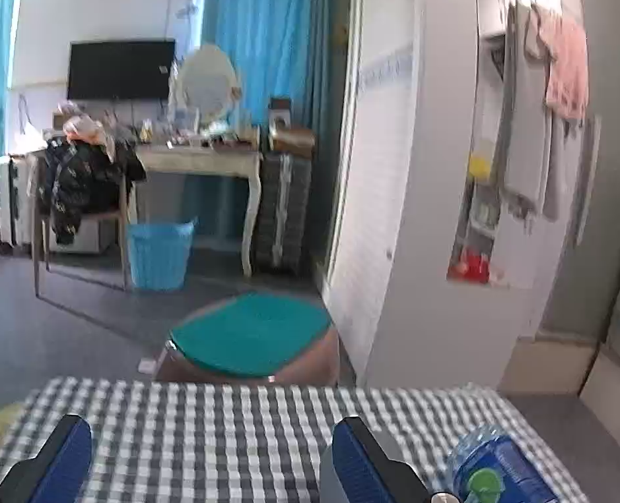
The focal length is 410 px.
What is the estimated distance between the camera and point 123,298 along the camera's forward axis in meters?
1.773

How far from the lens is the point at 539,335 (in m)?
1.467

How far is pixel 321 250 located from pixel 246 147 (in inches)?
28.35

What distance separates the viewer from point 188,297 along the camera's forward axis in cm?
191.2

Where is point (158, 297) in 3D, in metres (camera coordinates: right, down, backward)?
(-0.724, 0.216, -1.849)

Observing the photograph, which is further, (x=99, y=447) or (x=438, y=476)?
(x=438, y=476)

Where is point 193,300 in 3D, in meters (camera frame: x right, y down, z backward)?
(-0.562, 0.234, -1.904)

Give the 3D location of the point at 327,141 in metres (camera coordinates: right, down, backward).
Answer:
(0.133, -0.693, -2.509)

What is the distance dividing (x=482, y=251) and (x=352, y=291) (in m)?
0.576

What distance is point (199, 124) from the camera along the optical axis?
2.413m

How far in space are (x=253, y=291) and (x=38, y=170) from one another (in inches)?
49.20

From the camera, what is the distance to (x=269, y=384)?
53.3 cm

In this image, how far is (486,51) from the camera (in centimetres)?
111.7

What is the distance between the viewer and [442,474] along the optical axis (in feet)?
1.105

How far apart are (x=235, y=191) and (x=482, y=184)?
1654 mm

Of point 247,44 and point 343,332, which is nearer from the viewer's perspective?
point 343,332

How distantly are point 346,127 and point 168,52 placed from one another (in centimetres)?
127.3

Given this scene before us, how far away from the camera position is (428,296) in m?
1.292

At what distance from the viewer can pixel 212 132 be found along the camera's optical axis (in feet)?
7.500

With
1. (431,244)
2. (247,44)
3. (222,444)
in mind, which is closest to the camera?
(222,444)

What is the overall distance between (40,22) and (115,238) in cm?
178.9

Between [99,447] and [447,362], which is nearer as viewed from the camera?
[99,447]

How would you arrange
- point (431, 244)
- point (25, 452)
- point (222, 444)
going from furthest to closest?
point (431, 244), point (222, 444), point (25, 452)
